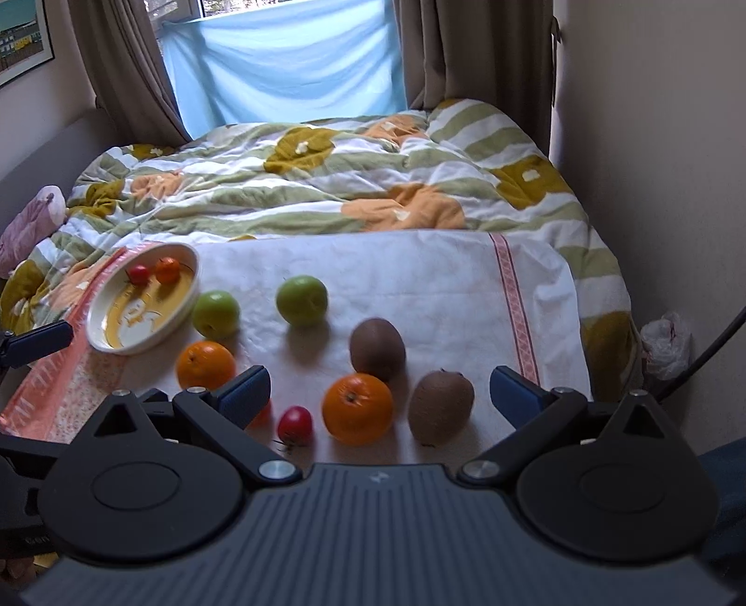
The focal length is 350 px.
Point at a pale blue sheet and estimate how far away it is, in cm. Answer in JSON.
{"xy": [299, 59], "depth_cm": 129.9}
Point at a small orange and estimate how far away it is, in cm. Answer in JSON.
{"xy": [358, 404], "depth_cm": 25.0}
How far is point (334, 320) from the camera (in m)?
0.365
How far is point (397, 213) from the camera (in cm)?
78.3
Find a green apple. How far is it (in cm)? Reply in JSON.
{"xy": [216, 314], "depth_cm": 33.4}
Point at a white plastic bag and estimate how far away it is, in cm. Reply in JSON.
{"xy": [666, 337], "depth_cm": 55.2}
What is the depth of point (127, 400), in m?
0.072
